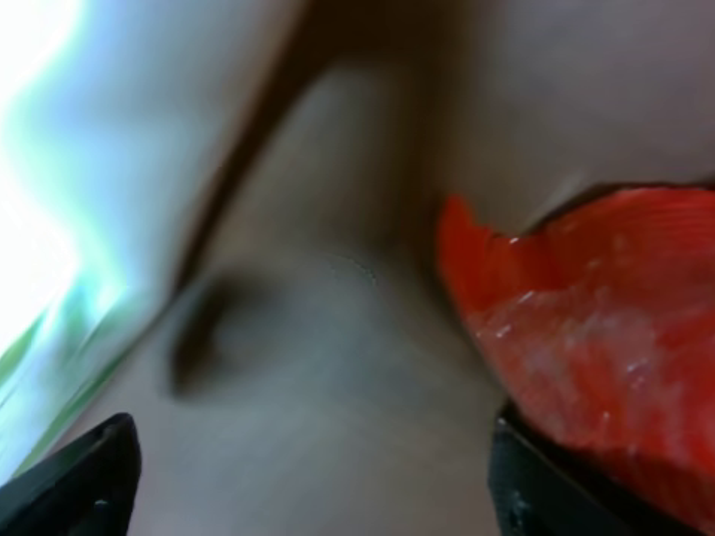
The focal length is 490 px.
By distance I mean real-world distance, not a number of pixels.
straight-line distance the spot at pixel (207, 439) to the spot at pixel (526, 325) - 0.07 metres
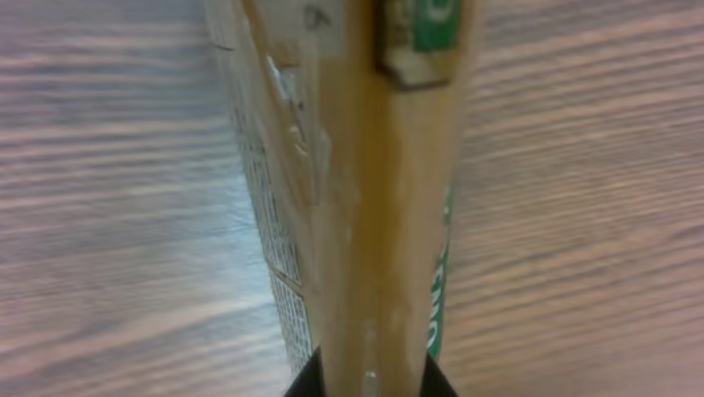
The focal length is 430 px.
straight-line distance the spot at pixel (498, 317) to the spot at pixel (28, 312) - 0.18 metres
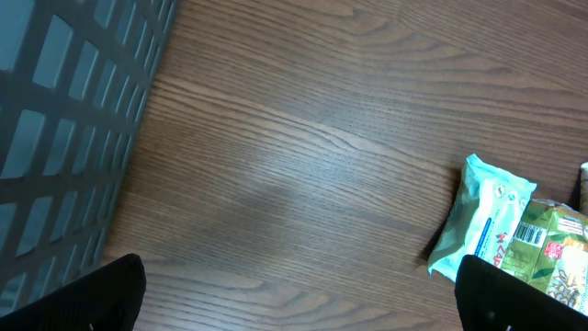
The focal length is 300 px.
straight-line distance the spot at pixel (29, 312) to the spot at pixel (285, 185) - 0.23 metres
